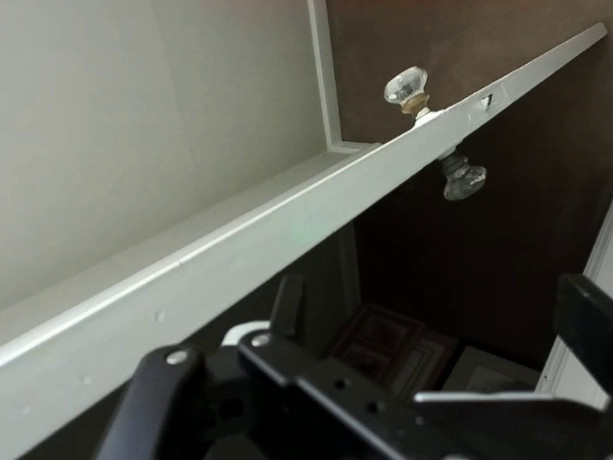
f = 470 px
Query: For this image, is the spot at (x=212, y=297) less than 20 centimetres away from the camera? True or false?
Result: False.
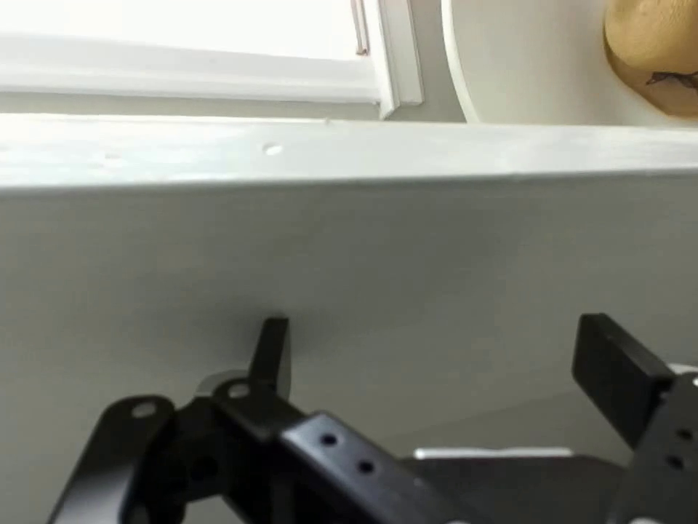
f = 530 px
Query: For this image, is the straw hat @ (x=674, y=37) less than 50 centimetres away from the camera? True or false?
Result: False.
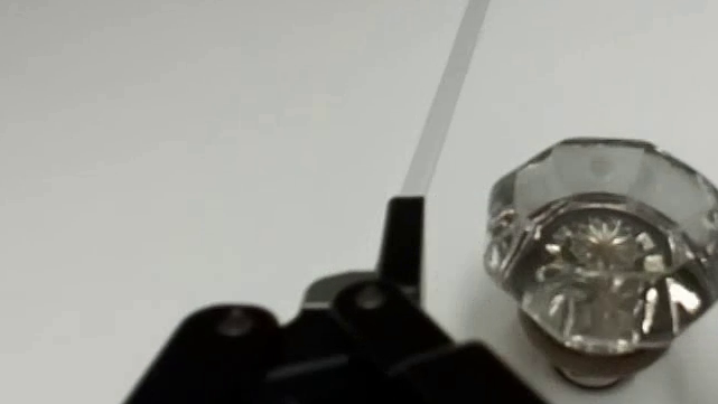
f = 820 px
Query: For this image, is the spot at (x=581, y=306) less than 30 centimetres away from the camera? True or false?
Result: True.
